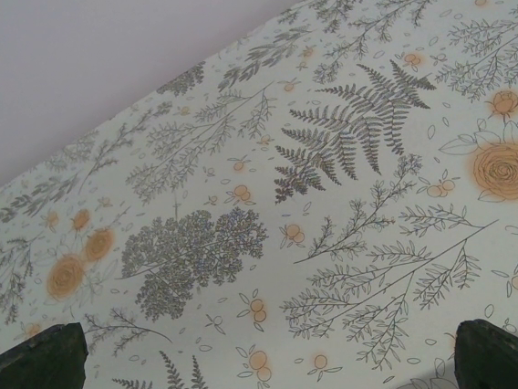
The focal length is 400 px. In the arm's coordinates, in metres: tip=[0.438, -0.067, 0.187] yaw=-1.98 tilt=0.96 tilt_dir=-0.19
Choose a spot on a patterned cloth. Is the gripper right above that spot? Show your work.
Patterned cloth: at (367, 187)
Where the gripper would land: (356, 383)
Offset right in the image ≈ 0.024 m
Offset up in the image ≈ 0.134 m
Image right, in the arm's axes = (cos(yaw), sin(yaw)) = (cos(-1.98), sin(-1.98)) = (-0.398, -0.917)
Image up, in the arm's axes = (-sin(yaw), cos(yaw)) = (0.917, -0.398)
Move = offset right × image right + offset up × image up = 0.024 × (-0.398, -0.917) + 0.134 × (0.917, -0.398) = (0.113, -0.075) m
Goal = tip + move = (0.438, -0.067) + (0.113, -0.075) = (0.551, -0.142) m
Distance to move = √(0.113² + (-0.075)²) = 0.136 m
Lined up (within 0.02 m)? 0.136 ≥ 0.02, so no
